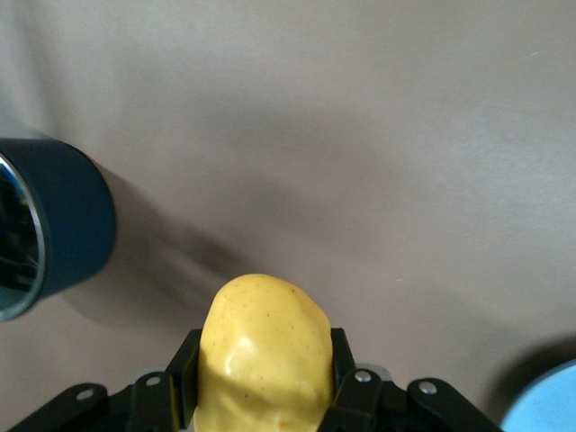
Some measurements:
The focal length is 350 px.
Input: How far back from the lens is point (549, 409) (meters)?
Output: Around 0.261 m.
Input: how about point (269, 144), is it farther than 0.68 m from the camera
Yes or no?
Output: No.
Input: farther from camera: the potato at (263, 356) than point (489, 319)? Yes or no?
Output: No.
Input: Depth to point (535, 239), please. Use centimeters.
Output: It's roughly 25.1 cm from the lens.
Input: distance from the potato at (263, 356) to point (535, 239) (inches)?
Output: Just about 9.2 in.
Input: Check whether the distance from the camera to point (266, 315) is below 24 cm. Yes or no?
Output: Yes.
